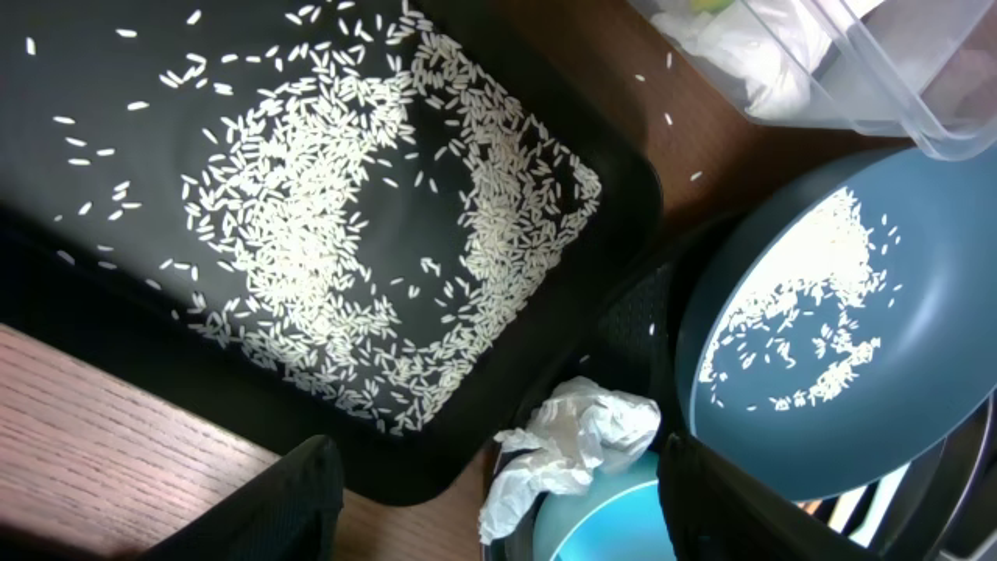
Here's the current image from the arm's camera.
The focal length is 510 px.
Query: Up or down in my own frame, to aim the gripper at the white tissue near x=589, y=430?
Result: down
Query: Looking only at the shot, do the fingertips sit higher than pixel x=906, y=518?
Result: yes
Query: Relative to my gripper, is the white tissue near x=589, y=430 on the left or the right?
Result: right
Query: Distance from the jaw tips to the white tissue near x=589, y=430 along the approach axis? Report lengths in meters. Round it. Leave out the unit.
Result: 0.12
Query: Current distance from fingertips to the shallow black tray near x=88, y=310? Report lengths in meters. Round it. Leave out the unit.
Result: 0.19
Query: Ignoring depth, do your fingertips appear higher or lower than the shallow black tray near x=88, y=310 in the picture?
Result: lower
